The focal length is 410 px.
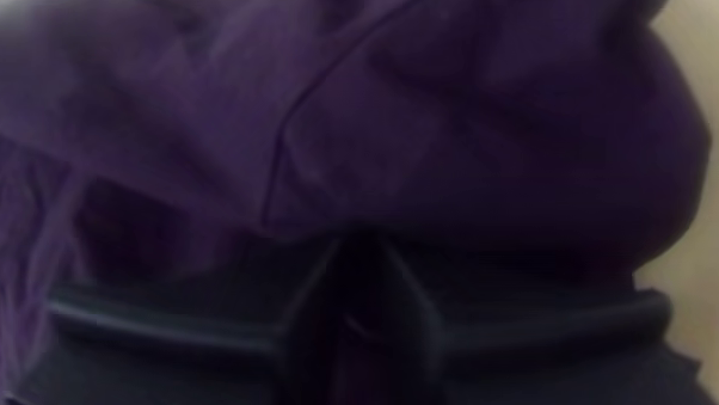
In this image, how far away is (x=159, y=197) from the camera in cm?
14.4

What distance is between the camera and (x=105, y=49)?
179 mm

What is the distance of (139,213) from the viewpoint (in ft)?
0.478

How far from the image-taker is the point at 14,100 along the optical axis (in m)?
0.171

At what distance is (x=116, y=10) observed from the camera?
18.3cm

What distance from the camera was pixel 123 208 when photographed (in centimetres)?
14.7

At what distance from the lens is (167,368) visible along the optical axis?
1.57 inches

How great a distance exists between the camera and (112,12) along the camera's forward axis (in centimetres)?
18.3

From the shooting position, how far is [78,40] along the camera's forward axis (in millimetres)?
181
